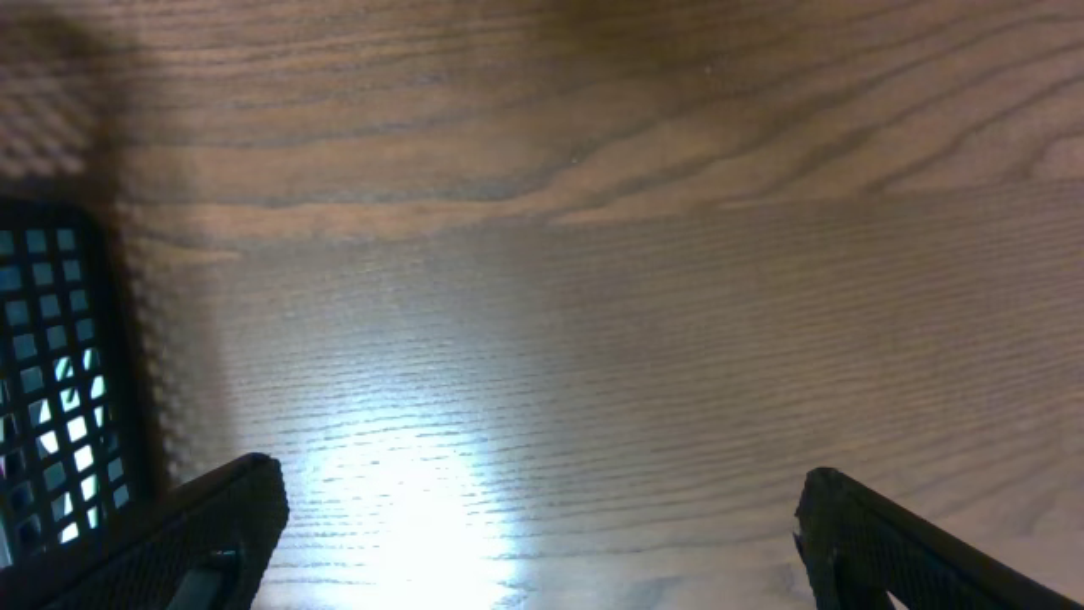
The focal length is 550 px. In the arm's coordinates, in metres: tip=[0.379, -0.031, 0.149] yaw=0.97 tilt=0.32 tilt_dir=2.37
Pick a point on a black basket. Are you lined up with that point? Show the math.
Black basket: pixel (73, 432)
Going straight down, the gripper lands at: (519, 340)
Error right in the image ≈ -0.177 m
Error up in the image ≈ -0.032 m
Image right, in the arm's axes = (cos(yaw), sin(yaw)) = (cos(0.97), sin(0.97)) = (0.565, 0.825)
Image up, in the arm's axes = (-sin(yaw), cos(yaw)) = (-0.825, 0.565)
Move = error right × image right + error up × image up = -0.177 × (0.565, 0.825) + (-0.032) × (-0.825, 0.565) = (-0.074, -0.164) m
New position = tip + move = (0.379, -0.031) + (-0.074, -0.164) = (0.305, -0.195) m
Distance to move = √((-0.074)² + (-0.164)²) = 0.180 m
Lined up (within 0.02 m)? 0.180 ≥ 0.02, so no
